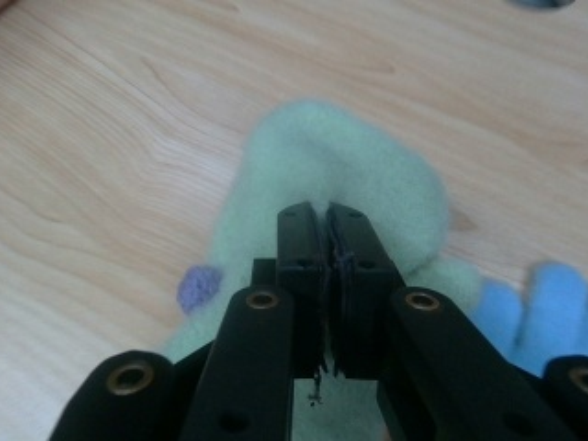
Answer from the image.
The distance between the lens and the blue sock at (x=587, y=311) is 154 millimeters.
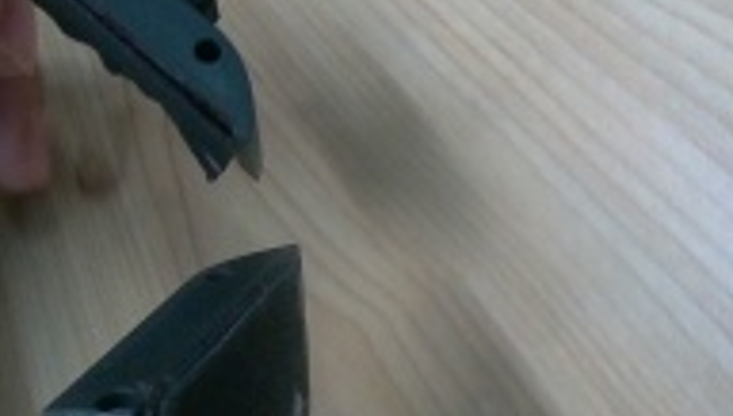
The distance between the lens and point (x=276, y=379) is 80 millimeters.
